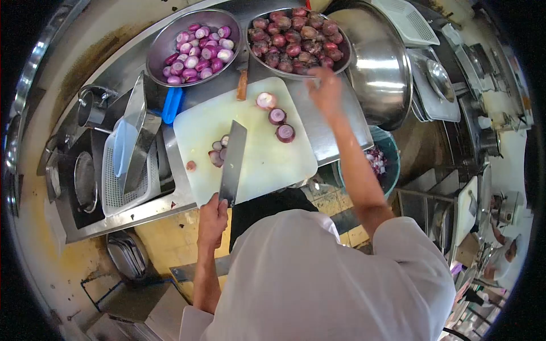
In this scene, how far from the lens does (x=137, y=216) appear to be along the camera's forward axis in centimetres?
54.4

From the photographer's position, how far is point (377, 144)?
3.290 ft

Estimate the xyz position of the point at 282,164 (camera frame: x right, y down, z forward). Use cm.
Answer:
(2.8, -1.8, 51.0)

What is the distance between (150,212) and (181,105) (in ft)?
1.37

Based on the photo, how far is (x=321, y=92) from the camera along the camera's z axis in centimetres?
34.2

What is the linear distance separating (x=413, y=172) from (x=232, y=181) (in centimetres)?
178.1

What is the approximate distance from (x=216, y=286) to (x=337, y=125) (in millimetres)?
462

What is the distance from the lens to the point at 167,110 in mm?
475

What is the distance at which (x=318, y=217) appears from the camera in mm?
469

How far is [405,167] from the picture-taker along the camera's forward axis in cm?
143.1

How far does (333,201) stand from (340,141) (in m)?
1.27

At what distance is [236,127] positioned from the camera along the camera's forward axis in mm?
440

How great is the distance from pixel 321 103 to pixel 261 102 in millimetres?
199

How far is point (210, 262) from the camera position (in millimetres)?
345

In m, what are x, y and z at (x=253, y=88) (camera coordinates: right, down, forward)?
(-0.060, -0.253, 0.498)

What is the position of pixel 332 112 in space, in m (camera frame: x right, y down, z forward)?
(0.126, -0.122, 0.338)

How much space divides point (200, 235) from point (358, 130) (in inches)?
22.87

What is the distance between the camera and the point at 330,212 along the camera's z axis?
4.792ft
